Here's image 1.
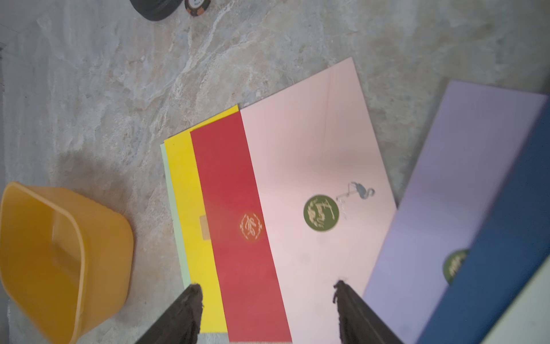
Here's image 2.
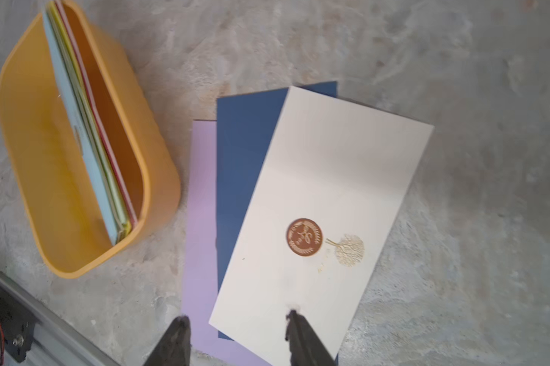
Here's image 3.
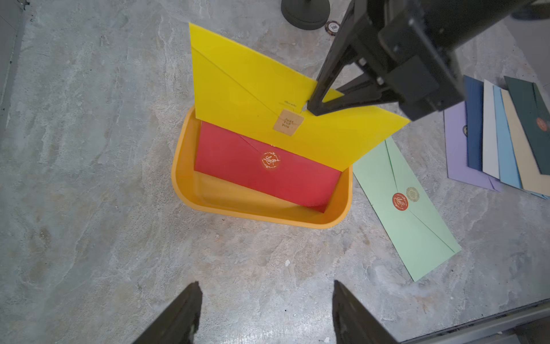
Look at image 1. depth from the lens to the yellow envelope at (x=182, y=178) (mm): 243
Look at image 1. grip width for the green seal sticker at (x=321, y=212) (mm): 31
